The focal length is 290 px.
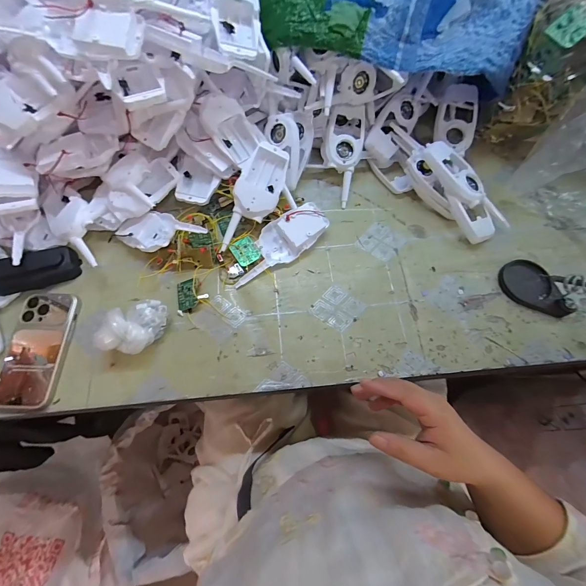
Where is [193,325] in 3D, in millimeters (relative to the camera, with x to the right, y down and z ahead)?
(-137, 44, 396)

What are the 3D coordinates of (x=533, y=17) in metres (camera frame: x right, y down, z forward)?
(0.325, -0.373, 0.392)

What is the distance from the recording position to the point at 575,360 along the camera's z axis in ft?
1.232

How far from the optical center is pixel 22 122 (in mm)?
344

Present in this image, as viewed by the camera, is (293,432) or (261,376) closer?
(261,376)

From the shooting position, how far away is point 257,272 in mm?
417

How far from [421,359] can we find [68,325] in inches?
18.67

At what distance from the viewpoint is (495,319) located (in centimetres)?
39.7

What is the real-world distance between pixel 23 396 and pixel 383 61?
74.4cm

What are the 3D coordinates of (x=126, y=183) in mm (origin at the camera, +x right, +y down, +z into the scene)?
(-233, -153, 398)

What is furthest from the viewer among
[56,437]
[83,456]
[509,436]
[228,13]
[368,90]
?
[83,456]

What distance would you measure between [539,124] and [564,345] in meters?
0.332

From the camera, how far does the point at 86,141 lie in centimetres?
39.8

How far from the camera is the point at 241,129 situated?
43.6cm

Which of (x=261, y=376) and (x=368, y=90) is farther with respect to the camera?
(x=368, y=90)

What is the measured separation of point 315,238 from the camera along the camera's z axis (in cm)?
42.7

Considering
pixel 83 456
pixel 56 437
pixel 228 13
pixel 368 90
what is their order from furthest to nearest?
1. pixel 83 456
2. pixel 56 437
3. pixel 368 90
4. pixel 228 13

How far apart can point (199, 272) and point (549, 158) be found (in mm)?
498

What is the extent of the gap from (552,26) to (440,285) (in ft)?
1.186

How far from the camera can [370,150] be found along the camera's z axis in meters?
0.463

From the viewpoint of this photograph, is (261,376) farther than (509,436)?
No

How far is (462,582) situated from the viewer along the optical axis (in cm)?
20.7

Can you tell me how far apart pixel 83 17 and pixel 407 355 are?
537 mm
